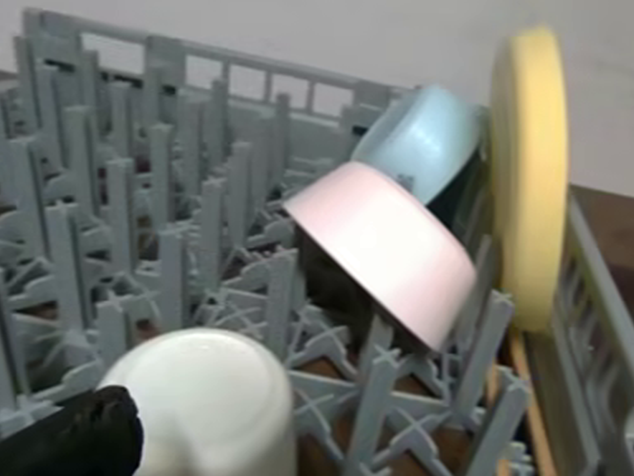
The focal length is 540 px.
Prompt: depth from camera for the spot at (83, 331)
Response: 30.8cm.

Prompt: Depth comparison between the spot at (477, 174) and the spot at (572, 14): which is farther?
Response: The spot at (572, 14) sits farther back.

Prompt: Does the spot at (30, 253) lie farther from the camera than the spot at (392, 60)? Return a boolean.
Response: False

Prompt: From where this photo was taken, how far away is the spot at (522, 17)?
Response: 51.5cm or so.

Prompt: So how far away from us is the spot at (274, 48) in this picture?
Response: The spot at (274, 48) sits about 57.5cm away.

